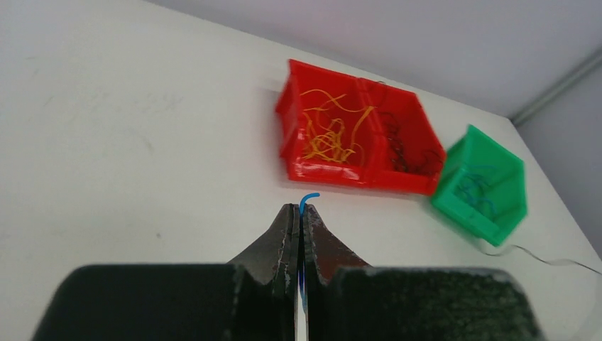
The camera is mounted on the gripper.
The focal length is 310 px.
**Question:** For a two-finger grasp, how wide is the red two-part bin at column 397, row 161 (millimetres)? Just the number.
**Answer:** 260

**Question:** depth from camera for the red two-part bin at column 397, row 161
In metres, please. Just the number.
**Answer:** 0.519

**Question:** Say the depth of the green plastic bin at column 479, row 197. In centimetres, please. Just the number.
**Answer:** 56.2

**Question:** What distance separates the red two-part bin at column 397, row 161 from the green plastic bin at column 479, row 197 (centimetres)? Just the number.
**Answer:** 18.1

